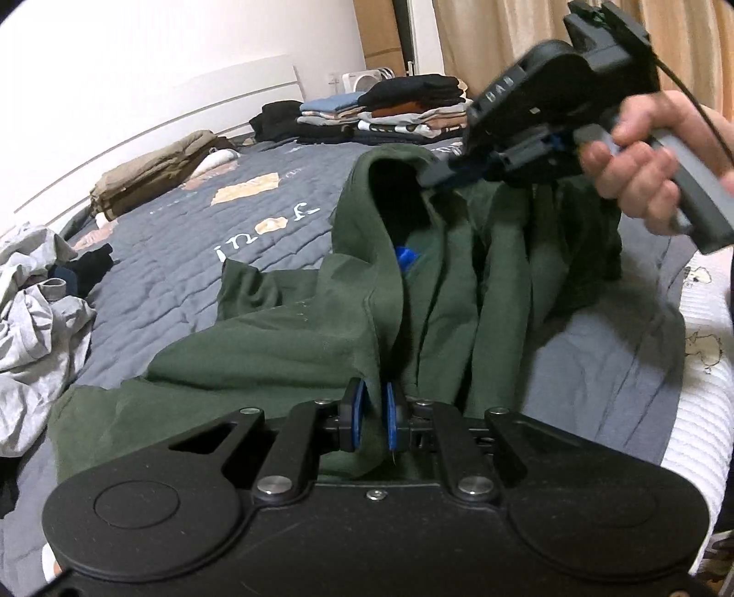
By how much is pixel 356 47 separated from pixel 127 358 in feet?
7.497

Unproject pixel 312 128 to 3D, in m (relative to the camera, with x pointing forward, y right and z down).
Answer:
(1.189, -0.248, -0.668)

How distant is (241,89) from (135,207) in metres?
0.876

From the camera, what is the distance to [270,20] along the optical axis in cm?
139.0

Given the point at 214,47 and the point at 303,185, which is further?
the point at 214,47

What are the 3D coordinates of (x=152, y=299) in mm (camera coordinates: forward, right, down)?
(412, -318, -3)

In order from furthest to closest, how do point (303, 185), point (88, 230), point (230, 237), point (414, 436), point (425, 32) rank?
point (425, 32)
point (88, 230)
point (303, 185)
point (230, 237)
point (414, 436)

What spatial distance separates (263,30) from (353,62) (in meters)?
0.651

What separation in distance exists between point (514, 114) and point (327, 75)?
207.9 cm

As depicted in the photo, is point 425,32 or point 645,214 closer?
point 645,214

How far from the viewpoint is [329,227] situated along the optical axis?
498 millimetres

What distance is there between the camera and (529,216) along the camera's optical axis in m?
0.222

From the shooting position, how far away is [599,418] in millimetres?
183

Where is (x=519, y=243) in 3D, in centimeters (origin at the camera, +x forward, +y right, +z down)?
(20.9, 9.3, -3.8)

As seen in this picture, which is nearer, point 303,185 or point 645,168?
point 645,168

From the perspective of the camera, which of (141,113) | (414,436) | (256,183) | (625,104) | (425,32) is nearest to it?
(414,436)

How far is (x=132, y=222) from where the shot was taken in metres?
0.893

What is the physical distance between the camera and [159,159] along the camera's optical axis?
1.115 metres

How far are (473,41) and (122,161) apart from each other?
5.955ft

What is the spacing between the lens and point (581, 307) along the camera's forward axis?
0.848 feet

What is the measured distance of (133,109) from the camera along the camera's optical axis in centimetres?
114.2

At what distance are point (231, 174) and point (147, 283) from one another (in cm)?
75.8

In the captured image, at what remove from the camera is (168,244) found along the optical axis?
60.6 cm
